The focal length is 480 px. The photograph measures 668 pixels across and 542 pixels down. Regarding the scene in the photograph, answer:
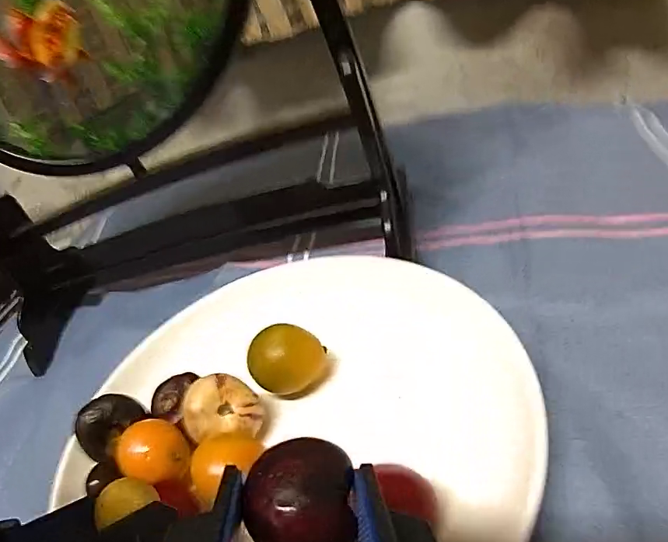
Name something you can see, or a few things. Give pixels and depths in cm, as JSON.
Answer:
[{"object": "dark purple plum", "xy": [301, 501], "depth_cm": 9.8}]

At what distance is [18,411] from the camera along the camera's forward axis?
1.109 feet

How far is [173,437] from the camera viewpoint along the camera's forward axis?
21.6 centimetres

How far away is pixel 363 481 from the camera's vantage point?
0.342ft

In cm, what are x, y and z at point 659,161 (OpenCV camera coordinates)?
(24.7, -9.5, 29.7)

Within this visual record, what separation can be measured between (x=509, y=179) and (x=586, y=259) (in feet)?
0.348

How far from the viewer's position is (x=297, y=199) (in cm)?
33.6

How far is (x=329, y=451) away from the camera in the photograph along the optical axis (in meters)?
0.110

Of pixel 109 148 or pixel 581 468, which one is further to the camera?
pixel 109 148

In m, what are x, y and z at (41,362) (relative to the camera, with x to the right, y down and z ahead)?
(-0.271, 0.075, 0.378)

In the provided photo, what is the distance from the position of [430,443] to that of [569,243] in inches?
6.19

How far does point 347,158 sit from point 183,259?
19.0 cm

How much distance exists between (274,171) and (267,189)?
0.165m

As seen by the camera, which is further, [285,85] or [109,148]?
[285,85]

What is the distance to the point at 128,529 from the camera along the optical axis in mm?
117

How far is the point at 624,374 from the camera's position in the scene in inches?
7.68

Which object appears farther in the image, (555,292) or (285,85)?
(285,85)

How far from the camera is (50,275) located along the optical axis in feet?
1.341
